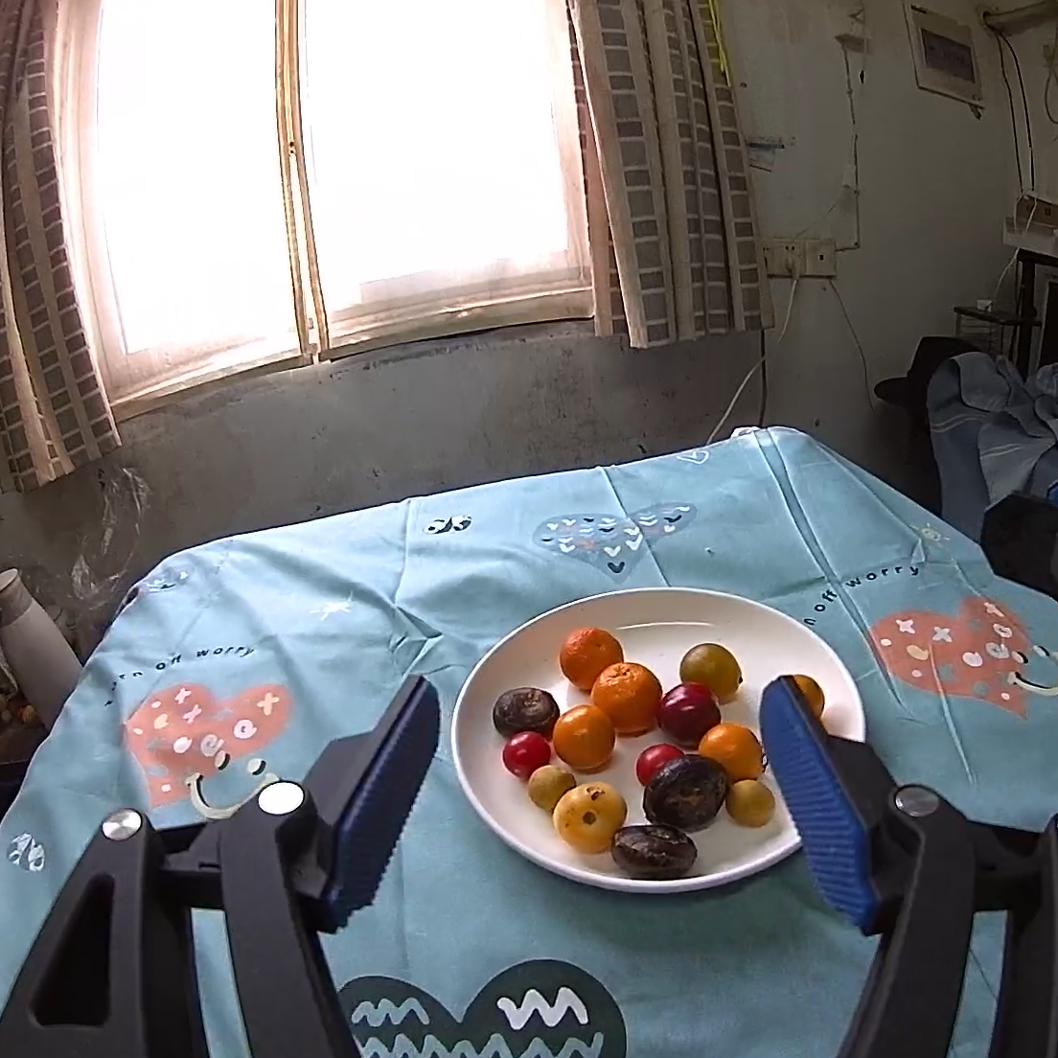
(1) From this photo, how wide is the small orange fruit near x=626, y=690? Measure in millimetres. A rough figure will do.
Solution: About 47 mm across.
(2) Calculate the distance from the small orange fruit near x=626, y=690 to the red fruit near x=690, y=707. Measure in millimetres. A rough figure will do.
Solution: Just about 42 mm.
